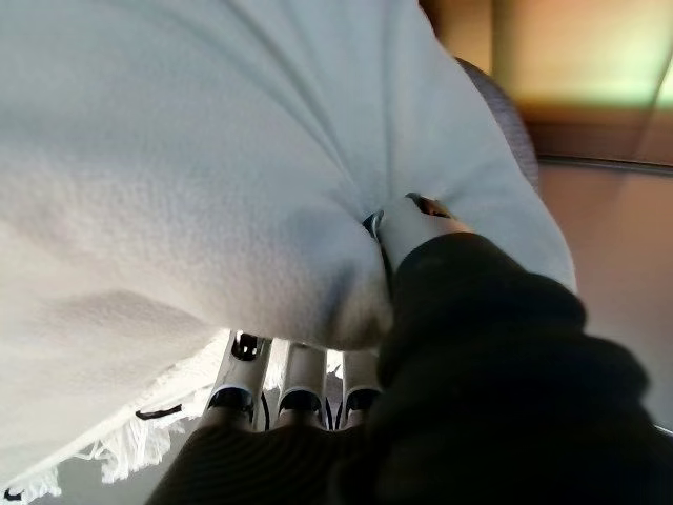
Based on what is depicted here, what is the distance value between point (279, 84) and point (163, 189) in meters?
0.05

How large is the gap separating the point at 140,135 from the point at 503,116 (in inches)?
26.86

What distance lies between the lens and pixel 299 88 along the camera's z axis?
0.10 meters

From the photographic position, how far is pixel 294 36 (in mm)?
106

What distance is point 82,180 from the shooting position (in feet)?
0.24

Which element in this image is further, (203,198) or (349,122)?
(349,122)

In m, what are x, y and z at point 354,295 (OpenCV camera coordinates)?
(0.005, 0.009, 0.082)

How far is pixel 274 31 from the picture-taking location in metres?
0.10

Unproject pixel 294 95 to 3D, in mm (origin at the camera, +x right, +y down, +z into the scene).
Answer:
(-13, -52, 103)

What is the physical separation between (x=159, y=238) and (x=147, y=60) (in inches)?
1.95

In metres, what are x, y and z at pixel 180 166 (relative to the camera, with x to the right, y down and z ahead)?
(-0.039, -0.023, 0.081)

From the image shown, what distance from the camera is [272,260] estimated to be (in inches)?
3.09

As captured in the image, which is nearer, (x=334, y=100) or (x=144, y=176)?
(x=144, y=176)

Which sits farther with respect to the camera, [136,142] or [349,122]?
[349,122]

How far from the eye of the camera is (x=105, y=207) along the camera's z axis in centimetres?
7.6

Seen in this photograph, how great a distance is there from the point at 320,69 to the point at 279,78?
0.054 ft

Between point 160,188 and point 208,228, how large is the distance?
15 mm

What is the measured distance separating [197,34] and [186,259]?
6.6 cm

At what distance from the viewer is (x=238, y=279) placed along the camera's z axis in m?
0.08

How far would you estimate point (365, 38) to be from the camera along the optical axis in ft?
0.38

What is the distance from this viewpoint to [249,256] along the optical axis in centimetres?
7.8
